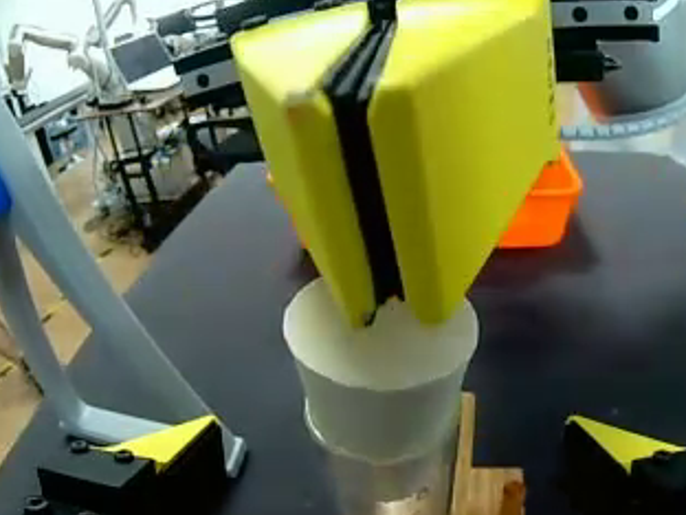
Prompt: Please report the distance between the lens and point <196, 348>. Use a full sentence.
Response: Point <196, 348> appears at a camera distance of 38.5cm.

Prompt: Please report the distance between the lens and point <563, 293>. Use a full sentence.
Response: Point <563, 293> appears at a camera distance of 36.6cm.

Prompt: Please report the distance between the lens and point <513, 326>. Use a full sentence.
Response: Point <513, 326> appears at a camera distance of 34.8cm.

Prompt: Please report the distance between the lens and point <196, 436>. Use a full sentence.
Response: Point <196, 436> appears at a camera distance of 9.1cm.

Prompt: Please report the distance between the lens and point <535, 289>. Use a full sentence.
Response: Point <535, 289> appears at a camera distance of 37.8cm.

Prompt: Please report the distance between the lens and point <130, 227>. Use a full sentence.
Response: Point <130, 227> appears at a camera distance of 246.4cm.

